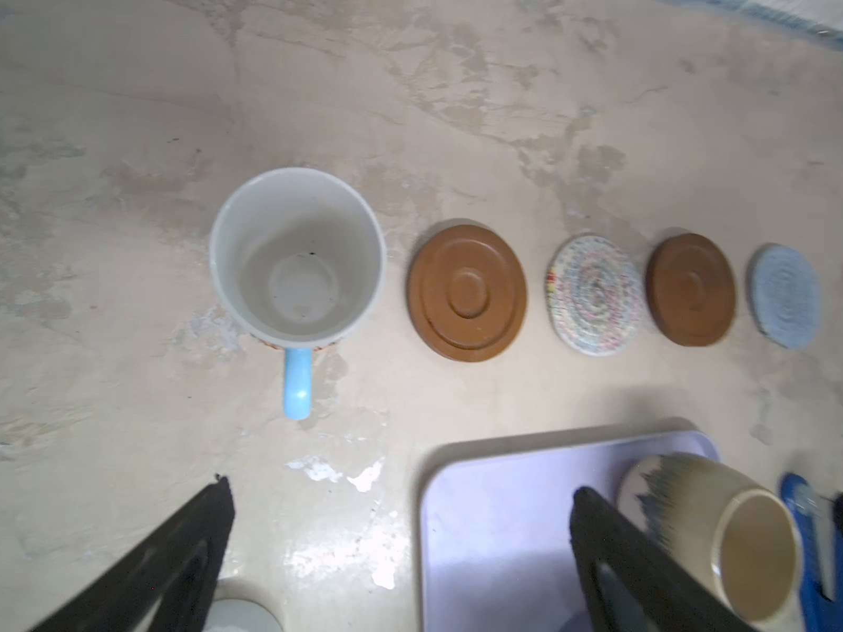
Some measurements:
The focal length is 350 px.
Compared to 6 cm, is the brown wooden coaster at (467, 277) wider? Format: JSON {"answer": true}
How far away does the brown wooden coaster at (467, 277) sit from the point where this was shot (centimeters)? Format: JSON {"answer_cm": 29.9}
